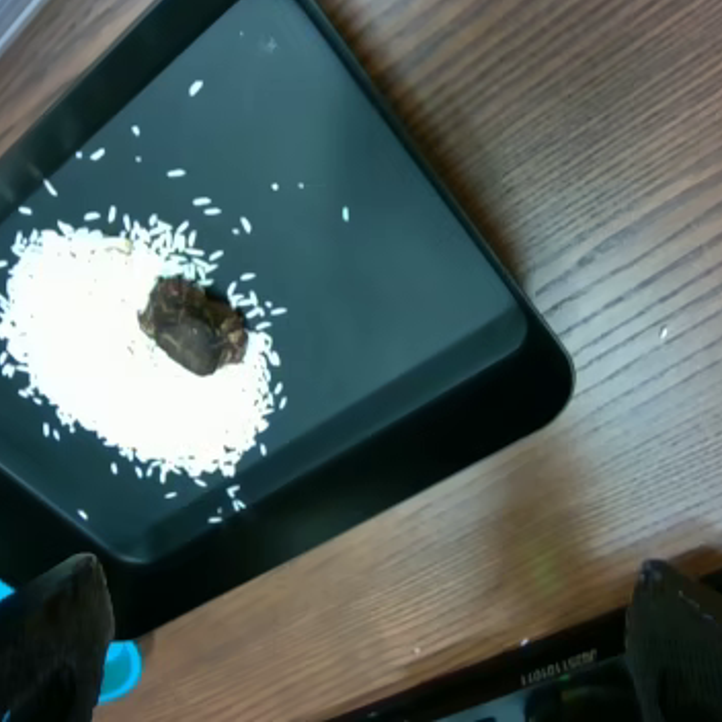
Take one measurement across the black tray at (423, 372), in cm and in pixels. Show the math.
Physical size ≈ 20.2 cm
Edge pixels: (6, 154), (293, 554)
Size in the image = √((293 − 6)² + (554 − 154)²) = 492 px
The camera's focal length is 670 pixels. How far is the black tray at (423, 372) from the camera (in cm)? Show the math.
Depth = focal length × physical size / size in the image = 670 × 20.2 / 492 = 27.5 cm
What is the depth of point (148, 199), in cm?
24.9
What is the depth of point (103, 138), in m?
0.24
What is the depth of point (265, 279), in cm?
26.5
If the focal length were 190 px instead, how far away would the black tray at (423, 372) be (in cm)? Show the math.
Depth = focal length × physical size / size in the image = 190 × 20.2 / 492 = 7.8 cm
